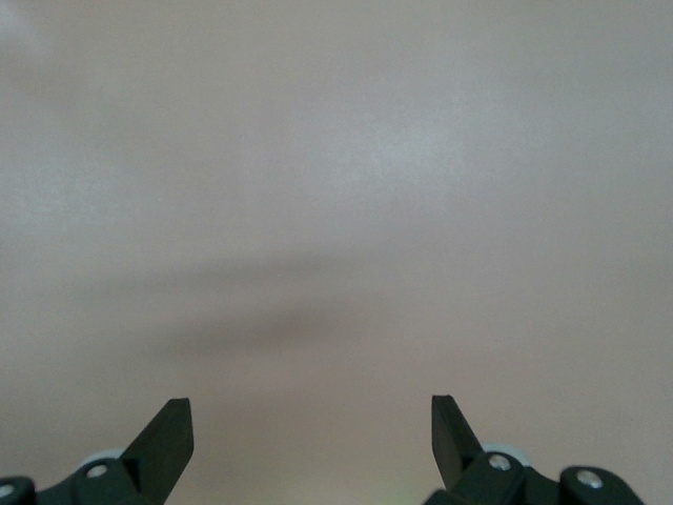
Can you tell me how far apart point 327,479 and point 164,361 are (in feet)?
1.111

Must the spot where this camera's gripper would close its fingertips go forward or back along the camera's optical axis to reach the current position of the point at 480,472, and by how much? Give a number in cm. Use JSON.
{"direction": "back", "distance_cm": 6.3}

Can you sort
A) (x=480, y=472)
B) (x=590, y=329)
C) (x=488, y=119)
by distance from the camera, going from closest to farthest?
(x=480, y=472) < (x=488, y=119) < (x=590, y=329)

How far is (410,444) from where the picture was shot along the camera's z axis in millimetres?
677

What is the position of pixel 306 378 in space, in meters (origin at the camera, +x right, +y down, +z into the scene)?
(-0.053, 0.203, 0.664)

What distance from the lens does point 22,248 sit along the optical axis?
63.8 centimetres

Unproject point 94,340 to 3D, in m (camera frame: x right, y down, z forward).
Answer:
(-0.400, 0.141, 0.658)

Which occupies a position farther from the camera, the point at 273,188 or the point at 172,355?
the point at 172,355

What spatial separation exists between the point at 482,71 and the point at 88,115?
591 mm

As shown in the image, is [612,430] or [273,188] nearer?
[273,188]

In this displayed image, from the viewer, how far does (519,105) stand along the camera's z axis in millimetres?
599

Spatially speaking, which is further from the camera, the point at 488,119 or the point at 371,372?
the point at 371,372

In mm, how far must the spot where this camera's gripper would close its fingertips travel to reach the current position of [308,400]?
538

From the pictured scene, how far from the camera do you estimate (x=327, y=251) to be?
63.4cm

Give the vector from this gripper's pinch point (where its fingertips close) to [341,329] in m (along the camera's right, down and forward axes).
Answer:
(0.014, 0.061, 0.488)

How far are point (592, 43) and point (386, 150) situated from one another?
0.332 metres

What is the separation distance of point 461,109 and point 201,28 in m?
0.399

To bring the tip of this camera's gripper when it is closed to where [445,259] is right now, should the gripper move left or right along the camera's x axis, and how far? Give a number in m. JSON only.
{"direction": "right", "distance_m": 0.176}

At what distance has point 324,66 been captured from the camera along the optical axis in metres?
0.594

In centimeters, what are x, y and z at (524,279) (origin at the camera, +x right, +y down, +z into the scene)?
(29.0, 4.0, 63.6)

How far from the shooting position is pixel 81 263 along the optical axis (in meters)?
0.640

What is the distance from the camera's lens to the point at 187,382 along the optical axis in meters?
0.667

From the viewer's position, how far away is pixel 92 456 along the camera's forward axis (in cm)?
68.3

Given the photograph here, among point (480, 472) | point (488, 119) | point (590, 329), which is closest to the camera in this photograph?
point (480, 472)

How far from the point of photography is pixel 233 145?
61.2 cm

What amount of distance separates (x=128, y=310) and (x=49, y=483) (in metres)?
0.341

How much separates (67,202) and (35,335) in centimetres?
22.7
